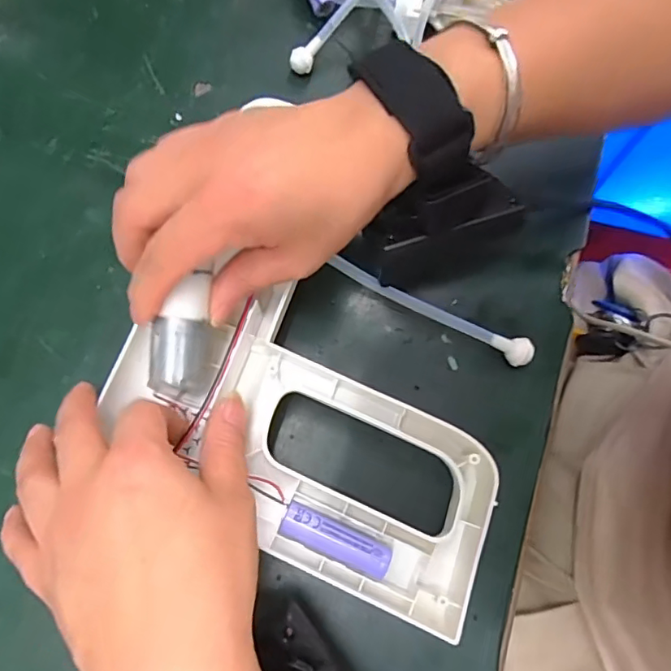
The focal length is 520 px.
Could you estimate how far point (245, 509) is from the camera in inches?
7.48

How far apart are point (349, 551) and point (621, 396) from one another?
9.65 inches

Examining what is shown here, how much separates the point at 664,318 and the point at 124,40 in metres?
0.42

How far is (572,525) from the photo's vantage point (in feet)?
1.14

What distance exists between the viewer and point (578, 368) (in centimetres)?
40.7

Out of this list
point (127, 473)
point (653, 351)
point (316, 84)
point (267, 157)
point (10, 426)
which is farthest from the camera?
point (653, 351)

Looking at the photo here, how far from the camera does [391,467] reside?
260 millimetres

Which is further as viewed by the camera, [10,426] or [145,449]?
[10,426]

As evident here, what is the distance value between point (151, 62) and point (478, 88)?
0.22 metres

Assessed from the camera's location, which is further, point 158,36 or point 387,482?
point 158,36

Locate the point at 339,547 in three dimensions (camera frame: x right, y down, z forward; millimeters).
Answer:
(1, 93, 223)

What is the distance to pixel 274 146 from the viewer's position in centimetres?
19.9

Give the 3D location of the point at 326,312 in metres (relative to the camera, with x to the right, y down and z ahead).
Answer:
(-0.006, -0.011, 0.285)

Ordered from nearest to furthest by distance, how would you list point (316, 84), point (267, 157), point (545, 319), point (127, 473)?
point (127, 473) → point (267, 157) → point (545, 319) → point (316, 84)

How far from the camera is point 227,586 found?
0.530ft

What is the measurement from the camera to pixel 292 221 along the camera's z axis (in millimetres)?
202

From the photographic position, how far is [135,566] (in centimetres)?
15.6

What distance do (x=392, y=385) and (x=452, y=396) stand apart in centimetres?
3.1

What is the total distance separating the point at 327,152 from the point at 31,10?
27.1 centimetres

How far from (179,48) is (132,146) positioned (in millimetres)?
80

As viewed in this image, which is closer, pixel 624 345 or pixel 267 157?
pixel 267 157

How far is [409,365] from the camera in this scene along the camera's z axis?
0.28 m

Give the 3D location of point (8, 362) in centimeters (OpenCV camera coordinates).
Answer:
(-17.7, 1.5, 27.0)
